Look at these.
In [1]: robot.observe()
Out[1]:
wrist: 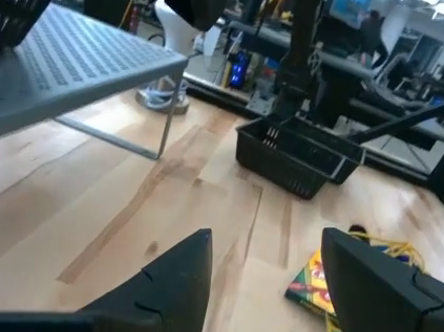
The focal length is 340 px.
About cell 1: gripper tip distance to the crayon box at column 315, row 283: 231 mm
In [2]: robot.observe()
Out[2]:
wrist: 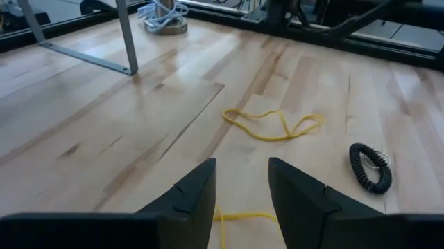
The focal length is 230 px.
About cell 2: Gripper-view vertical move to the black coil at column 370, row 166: Down
